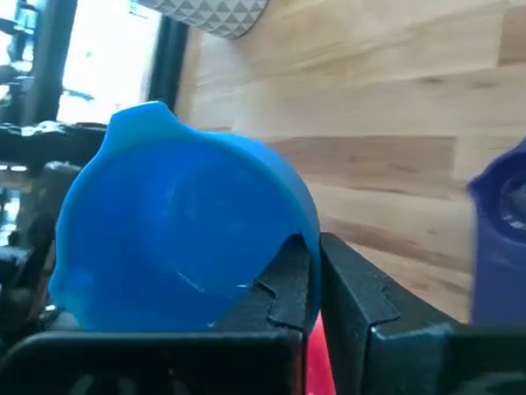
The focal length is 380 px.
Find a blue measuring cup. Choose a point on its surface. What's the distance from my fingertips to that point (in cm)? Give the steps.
Where the fingertips would meet: at (314, 250), depth ~ 10.9 cm
Blue measuring cup: at (189, 203), depth ~ 13.3 cm
Ahead = object depth - fingertip depth = 13.3 - 10.9 = 2.4 cm
Right of the fingertips ~ -4.2 cm
Down from the fingertips ~ -1.2 cm
Straight-line distance = sqrt(ahead**2 + right**2 + down**2) = sqrt(2.4**2 + (-4.2)**2 + (-1.2)**2) = 5.0 cm
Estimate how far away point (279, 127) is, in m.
0.40
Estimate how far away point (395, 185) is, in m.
0.29
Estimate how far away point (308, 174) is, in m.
0.36
